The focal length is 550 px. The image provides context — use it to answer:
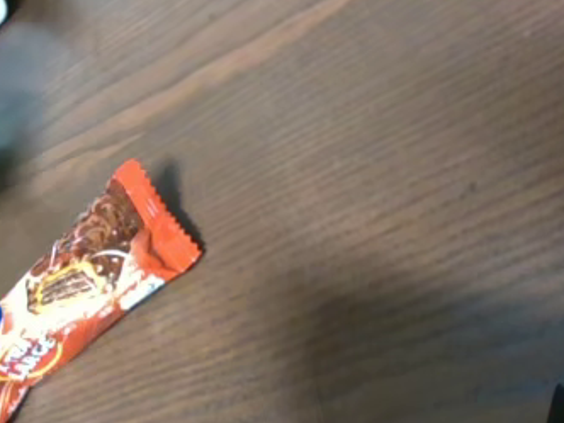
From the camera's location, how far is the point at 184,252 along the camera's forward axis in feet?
0.668

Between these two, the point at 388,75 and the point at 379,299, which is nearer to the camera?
the point at 379,299

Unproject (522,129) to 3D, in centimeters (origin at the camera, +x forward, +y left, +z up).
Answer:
(16.6, -7.0, 2.4)

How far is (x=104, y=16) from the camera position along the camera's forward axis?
33.1 cm

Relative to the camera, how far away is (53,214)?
26.4 cm

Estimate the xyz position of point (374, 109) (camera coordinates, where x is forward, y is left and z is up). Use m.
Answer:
(0.196, -0.032, 0.035)

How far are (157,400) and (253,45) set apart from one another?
0.154 m

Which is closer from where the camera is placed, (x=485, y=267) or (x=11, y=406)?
(x=485, y=267)

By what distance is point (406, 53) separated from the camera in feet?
0.661

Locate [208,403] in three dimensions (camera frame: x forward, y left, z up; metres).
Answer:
(0.173, 0.024, -0.062)

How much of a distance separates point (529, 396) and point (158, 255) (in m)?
0.130

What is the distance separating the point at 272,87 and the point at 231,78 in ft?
0.082

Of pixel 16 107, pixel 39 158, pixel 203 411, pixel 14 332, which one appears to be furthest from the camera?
pixel 16 107

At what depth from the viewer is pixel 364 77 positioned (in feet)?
0.674

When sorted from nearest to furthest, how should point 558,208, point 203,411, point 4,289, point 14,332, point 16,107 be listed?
point 558,208 < point 203,411 < point 14,332 < point 4,289 < point 16,107

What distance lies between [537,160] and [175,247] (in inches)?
4.85

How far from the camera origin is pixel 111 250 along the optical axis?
20.2 cm

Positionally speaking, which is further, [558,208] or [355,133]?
[355,133]

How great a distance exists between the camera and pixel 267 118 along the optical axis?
221mm

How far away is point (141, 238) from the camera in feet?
0.674

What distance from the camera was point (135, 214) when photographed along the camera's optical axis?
210 millimetres

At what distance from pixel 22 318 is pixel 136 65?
5.83 inches

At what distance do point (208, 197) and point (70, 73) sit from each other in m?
0.158
